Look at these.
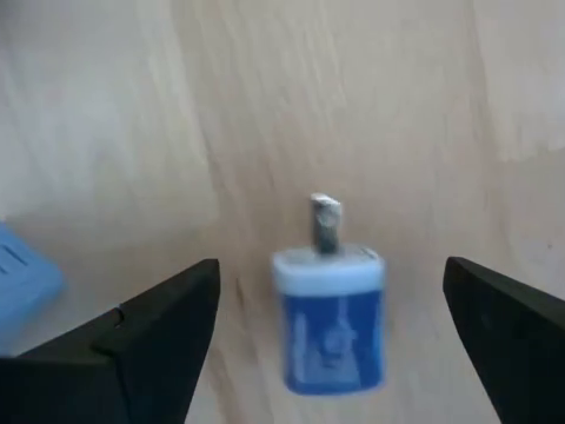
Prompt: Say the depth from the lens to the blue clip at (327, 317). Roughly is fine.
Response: About 4 in

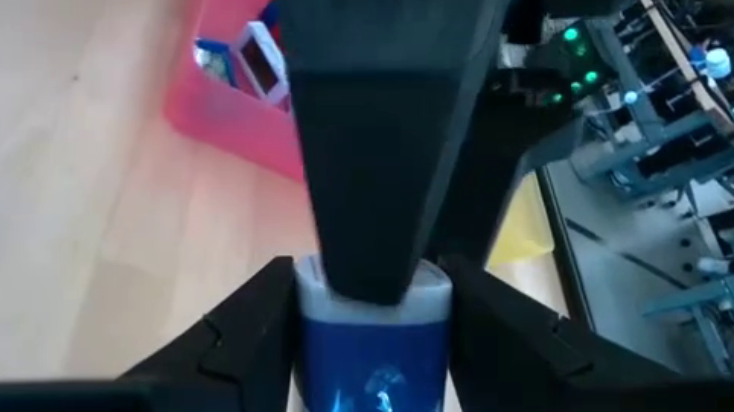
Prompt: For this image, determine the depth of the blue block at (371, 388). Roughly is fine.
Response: About 3 in

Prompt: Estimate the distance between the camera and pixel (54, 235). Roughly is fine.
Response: About 10 in

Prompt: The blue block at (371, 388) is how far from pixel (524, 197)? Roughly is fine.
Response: About 19 in

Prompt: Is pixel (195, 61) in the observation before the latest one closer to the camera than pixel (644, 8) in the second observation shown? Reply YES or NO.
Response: YES

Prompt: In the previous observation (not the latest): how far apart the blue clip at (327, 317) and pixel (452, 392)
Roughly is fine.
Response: About 3 in

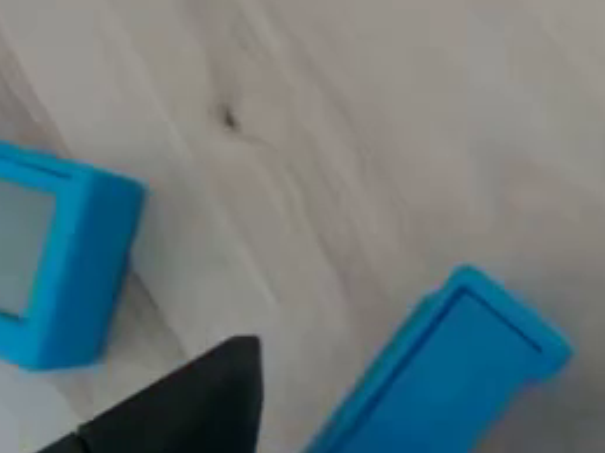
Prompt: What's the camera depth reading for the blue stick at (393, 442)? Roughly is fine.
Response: About 3 in

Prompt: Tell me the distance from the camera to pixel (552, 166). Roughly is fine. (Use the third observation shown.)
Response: About 5 in

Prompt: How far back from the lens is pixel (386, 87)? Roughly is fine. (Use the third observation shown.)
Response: About 5 in

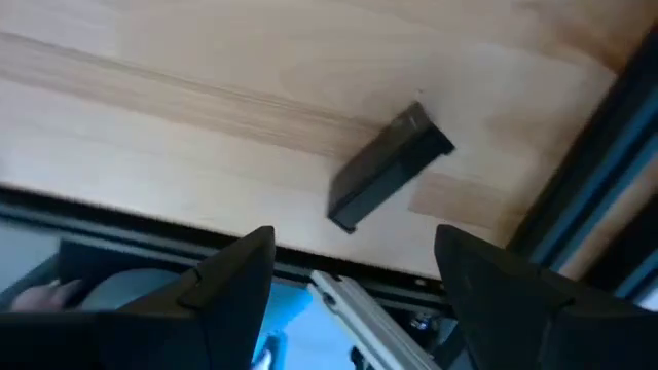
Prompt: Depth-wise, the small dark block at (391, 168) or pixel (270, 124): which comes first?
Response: The small dark block at (391, 168)

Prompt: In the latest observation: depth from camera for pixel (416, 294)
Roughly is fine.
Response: About 8 in

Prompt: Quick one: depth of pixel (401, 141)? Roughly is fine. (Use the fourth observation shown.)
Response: About 6 in

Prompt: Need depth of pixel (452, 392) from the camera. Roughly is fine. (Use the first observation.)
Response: About 5 in

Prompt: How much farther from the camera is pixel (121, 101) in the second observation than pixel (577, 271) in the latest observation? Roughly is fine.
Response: 5 in

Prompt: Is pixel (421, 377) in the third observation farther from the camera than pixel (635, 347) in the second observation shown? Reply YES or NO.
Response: NO

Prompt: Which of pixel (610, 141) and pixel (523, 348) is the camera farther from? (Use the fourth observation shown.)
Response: Pixel (610, 141)

